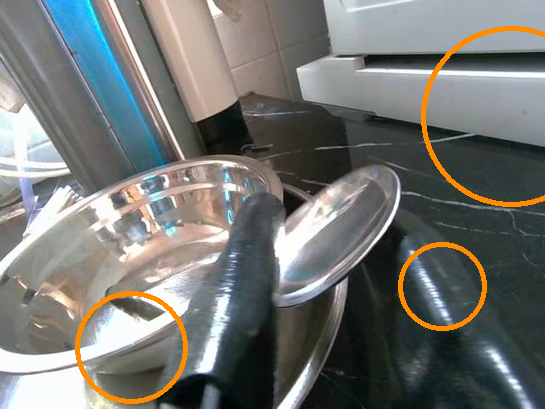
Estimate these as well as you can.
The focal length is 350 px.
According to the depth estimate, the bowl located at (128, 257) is 20.5 cm from the camera.
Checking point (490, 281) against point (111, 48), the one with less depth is point (490, 281).
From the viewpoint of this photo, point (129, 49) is 24.4 cm away.
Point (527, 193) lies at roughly 19.5 cm from the camera.
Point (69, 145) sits 27.1 cm from the camera.
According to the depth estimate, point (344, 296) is 13.6 cm from the camera.
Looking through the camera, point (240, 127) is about 44.9 cm away.
